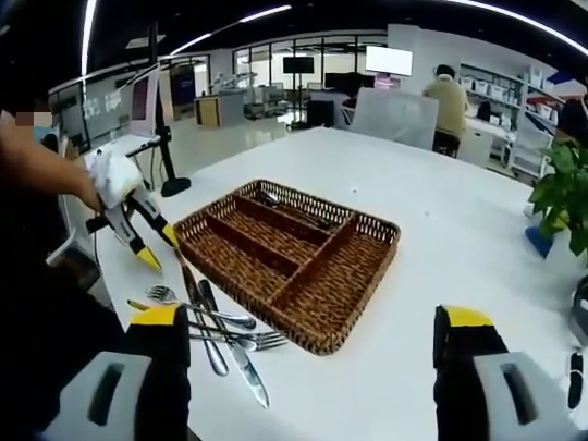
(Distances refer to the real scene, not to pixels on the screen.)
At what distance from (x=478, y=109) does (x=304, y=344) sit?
19.731 ft

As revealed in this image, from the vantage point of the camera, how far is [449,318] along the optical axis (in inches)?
3.13

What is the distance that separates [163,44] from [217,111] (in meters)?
3.261

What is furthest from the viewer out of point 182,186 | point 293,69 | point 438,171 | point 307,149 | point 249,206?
point 293,69

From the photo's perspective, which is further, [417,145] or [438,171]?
[417,145]

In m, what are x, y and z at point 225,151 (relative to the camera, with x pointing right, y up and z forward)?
(-1.070, 1.061, 3.385)

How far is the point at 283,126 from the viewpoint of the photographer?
4.475 m

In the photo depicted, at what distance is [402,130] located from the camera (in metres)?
1.011

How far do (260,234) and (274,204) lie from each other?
0.107 metres

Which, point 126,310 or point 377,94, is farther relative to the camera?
point 377,94

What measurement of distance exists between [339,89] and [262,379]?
530.8cm

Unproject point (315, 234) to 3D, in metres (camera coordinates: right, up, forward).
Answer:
(0.037, -0.025, 0.401)

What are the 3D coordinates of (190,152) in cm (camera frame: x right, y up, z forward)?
(-176.2, 111.7, 349.3)

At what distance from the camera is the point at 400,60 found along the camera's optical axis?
2.437 metres

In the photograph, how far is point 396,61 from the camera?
2465 mm

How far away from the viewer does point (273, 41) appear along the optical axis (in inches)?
199.14

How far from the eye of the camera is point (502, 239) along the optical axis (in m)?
0.393

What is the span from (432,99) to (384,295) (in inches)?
41.49

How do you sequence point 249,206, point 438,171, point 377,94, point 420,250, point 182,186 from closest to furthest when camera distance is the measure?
1. point 420,250
2. point 249,206
3. point 182,186
4. point 438,171
5. point 377,94

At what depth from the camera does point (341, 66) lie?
493.9cm

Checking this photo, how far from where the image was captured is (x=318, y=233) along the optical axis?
395 mm

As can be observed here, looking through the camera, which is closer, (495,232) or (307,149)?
(495,232)

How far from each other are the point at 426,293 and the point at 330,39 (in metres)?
6.592
